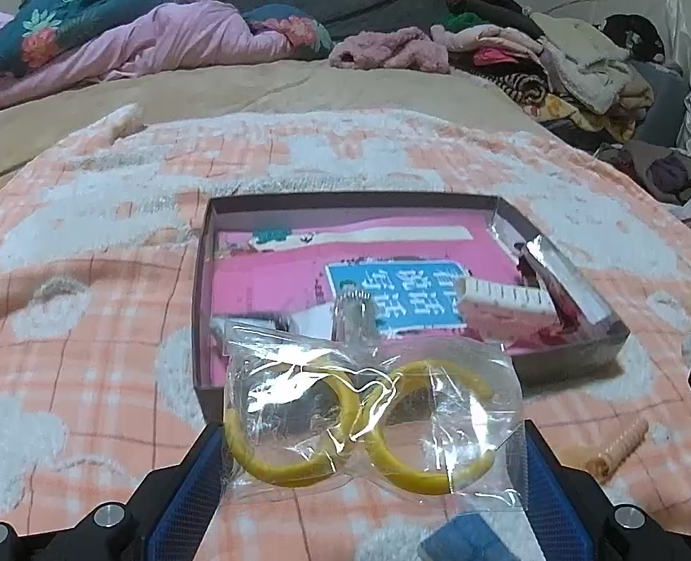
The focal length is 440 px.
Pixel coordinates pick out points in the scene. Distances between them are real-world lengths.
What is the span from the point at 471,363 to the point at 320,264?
0.854 ft

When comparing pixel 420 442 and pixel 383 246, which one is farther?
pixel 383 246

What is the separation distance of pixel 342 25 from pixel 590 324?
75.10 inches

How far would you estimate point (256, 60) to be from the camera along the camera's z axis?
130.8 cm

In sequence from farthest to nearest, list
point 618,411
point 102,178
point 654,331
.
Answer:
1. point 102,178
2. point 654,331
3. point 618,411

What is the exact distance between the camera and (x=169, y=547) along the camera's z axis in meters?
0.07

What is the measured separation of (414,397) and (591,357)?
23.1cm

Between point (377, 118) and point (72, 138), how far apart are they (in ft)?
1.78

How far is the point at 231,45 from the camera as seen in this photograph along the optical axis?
1250mm

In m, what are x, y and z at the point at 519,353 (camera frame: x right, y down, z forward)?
(0.106, 0.043, 0.246)

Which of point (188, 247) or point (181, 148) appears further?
point (181, 148)

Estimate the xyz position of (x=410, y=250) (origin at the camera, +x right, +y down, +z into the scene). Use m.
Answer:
(0.060, -0.028, 0.399)

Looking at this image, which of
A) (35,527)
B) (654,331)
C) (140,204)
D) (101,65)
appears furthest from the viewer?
(101,65)

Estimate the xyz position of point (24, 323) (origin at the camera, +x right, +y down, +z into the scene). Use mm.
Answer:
(-258, 27, 278)

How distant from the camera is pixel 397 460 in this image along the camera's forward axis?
0.10 metres

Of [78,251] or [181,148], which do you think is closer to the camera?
[78,251]

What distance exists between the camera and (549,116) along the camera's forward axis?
1.51 metres

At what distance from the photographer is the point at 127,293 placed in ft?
1.02

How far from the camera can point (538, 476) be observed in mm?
85

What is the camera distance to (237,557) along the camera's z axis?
0.17 metres

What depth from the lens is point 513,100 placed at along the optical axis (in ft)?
4.84

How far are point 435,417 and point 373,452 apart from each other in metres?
0.02

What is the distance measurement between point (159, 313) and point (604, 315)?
1.077 ft
